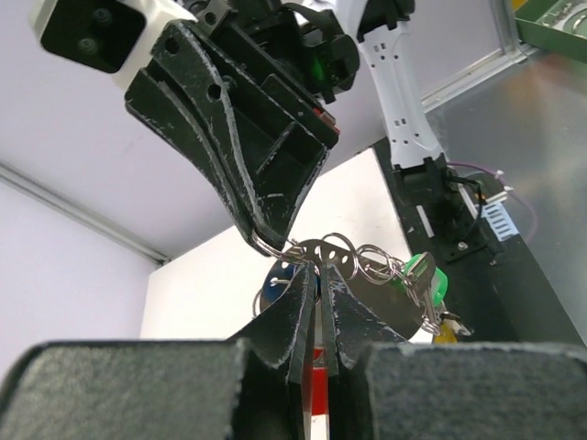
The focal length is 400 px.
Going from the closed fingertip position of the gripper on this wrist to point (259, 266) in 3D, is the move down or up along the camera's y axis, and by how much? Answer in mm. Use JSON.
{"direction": "down", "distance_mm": 81}

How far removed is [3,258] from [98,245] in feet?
0.73

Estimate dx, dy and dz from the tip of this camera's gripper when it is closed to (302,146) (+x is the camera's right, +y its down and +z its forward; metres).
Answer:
(-0.006, -0.059, 0.062)

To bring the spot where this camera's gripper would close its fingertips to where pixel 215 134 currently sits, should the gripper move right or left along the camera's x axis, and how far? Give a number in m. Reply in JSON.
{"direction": "left", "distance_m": 0.046}

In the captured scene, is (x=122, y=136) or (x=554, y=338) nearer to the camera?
(x=554, y=338)

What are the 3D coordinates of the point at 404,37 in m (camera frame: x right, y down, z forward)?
(0.144, -0.236, 0.503)

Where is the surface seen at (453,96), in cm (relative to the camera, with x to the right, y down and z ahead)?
(33.1, -25.5, 79.8)

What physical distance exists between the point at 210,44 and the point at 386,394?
20.1cm

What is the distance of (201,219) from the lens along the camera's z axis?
1058mm

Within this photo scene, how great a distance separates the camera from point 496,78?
75.6 cm

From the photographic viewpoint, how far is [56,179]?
92.3 cm

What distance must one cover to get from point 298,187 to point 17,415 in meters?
0.16

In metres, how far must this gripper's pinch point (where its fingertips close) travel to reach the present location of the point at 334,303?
0.05

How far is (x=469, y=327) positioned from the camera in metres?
0.55

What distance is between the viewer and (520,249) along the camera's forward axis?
0.56 m

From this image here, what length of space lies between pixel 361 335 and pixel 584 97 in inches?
29.66

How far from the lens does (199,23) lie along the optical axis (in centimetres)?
20.7

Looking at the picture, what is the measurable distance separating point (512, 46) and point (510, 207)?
1.206ft

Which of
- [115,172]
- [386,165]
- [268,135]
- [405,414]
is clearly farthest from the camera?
[115,172]

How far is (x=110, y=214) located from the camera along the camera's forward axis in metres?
1.02

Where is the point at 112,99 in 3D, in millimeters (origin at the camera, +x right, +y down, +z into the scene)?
(-344, -230, 786)

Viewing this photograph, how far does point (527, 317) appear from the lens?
0.51 metres

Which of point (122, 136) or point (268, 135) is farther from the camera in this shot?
point (122, 136)

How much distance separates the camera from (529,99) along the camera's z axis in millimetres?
686

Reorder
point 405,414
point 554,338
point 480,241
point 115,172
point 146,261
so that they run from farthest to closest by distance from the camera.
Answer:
1. point 146,261
2. point 115,172
3. point 480,241
4. point 554,338
5. point 405,414

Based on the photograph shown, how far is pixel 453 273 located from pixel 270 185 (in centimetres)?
50.7

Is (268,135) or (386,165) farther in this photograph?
(386,165)
